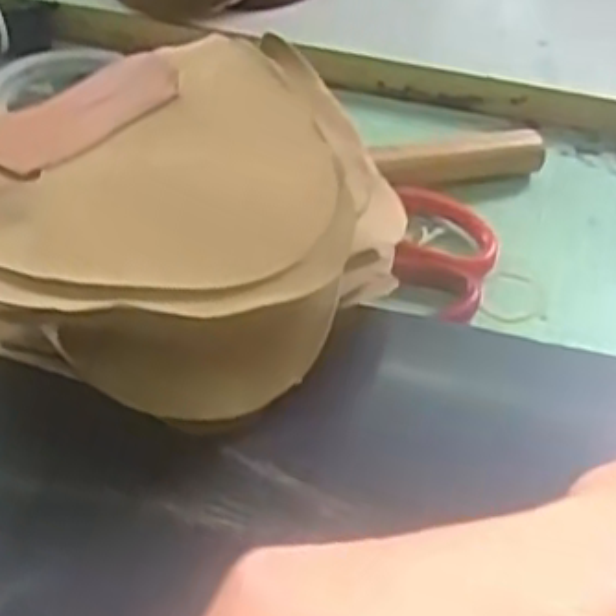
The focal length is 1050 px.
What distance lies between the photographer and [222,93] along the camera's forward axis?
0.45 m

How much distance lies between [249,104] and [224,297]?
11.3 centimetres

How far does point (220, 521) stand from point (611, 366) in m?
0.18

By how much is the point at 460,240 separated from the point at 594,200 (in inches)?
3.18

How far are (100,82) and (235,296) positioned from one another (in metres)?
0.15

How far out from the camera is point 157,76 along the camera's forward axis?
458mm

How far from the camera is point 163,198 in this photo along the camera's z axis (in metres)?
0.41

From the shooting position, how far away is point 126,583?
34.6 cm

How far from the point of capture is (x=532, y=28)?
2.533 feet

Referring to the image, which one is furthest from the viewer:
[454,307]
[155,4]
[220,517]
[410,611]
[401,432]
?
[155,4]

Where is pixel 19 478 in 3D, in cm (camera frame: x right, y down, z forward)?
(-10.4, 6.1, 37.1)

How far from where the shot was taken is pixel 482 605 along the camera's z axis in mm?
172

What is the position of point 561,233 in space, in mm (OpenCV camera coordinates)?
(124, -37, 528)

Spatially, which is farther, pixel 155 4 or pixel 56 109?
pixel 155 4

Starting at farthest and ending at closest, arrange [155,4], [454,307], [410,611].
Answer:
[155,4]
[454,307]
[410,611]

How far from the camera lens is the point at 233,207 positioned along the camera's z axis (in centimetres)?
41.6

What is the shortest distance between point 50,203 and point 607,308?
0.873ft

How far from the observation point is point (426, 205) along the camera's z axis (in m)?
0.54

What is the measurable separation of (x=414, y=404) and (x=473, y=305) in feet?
0.27

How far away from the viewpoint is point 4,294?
36.7cm

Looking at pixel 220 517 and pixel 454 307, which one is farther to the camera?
pixel 454 307

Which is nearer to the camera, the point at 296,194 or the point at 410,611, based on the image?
the point at 410,611

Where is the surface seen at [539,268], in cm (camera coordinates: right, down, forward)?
(11.1, -1.9, 51.4)
